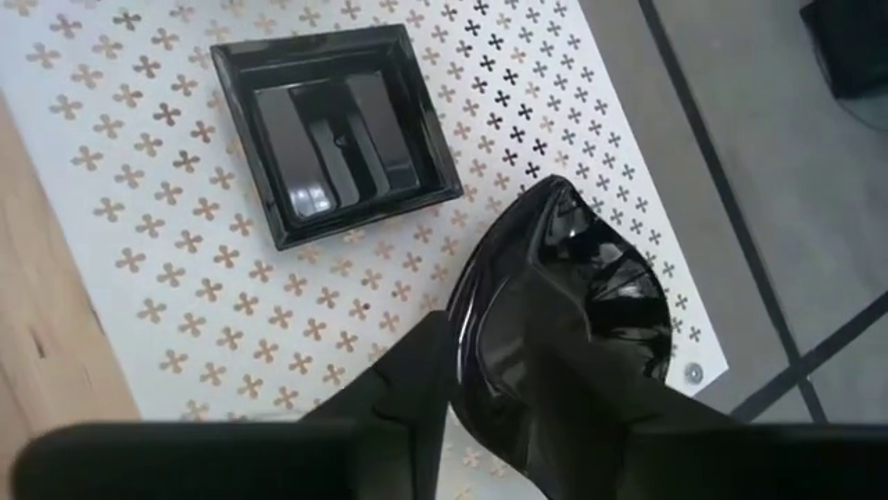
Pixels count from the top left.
The camera is separated from the square dish located at (x=333, y=132) by 14.7cm.
Measured against the claw, the square dish located at (x=333, y=132) lies left.
Seen from the wrist camera, the square dish located at (x=333, y=132) sits off the gripper axis vertically, at 4.1cm up.
